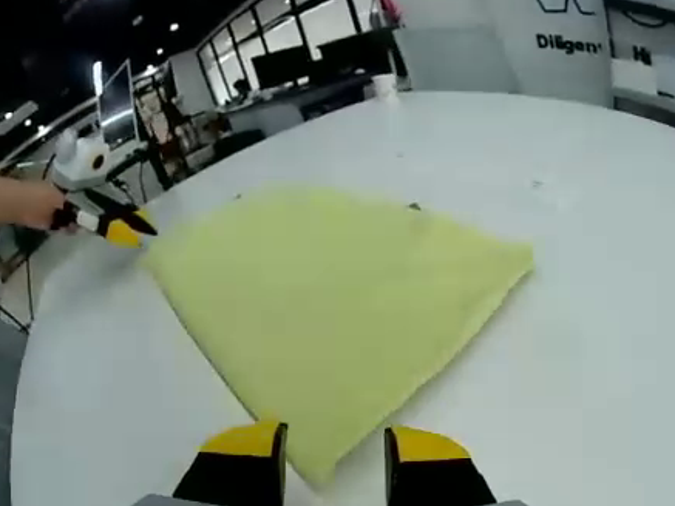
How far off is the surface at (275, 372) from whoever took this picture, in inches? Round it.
7
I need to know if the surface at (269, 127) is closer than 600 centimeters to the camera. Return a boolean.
true
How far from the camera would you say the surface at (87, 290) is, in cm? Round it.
38
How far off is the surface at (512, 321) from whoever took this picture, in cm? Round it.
17
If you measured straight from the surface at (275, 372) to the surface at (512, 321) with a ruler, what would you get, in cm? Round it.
15
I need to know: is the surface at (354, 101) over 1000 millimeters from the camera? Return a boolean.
true
